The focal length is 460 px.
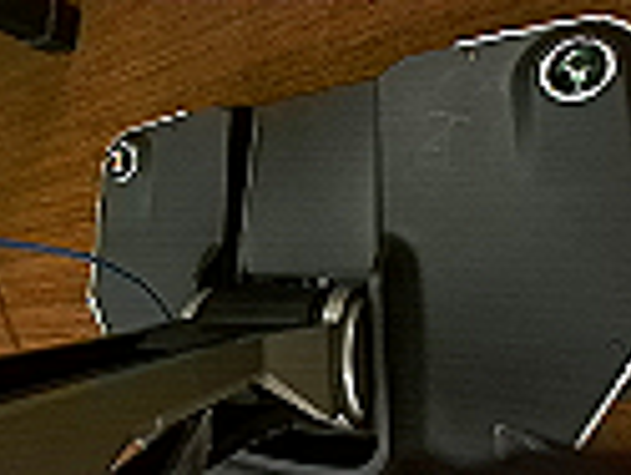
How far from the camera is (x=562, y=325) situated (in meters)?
0.39

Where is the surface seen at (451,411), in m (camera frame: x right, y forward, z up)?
(0.116, 0.399, -0.150)

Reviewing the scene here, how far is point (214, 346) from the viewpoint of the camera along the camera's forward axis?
0.27m

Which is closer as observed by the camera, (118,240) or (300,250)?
(300,250)

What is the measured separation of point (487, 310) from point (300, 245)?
218mm

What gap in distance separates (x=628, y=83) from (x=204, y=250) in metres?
0.45

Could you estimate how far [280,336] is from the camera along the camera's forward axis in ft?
1.04

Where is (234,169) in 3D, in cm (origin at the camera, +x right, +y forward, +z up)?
(-10.2, 57.0, 8.6)

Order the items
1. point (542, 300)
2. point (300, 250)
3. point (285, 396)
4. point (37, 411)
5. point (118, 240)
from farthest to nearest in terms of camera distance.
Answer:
point (118, 240)
point (300, 250)
point (542, 300)
point (285, 396)
point (37, 411)

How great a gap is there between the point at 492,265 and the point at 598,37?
0.694ft

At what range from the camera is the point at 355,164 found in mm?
526

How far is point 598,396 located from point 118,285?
55.0 centimetres

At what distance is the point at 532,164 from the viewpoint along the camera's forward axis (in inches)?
16.38

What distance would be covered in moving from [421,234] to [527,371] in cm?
14.5

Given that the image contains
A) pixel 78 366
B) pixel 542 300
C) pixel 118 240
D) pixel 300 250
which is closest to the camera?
pixel 78 366

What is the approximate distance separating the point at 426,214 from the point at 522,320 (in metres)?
0.12

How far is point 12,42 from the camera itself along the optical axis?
97.4 cm

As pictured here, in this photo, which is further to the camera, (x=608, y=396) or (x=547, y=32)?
(x=547, y=32)

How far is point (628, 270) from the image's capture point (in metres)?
0.38

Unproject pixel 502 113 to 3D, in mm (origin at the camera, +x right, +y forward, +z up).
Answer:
(171, 431, 114)

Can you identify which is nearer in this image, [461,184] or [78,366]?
[78,366]

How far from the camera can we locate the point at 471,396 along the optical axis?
39.8cm

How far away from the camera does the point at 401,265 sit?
17.19 inches
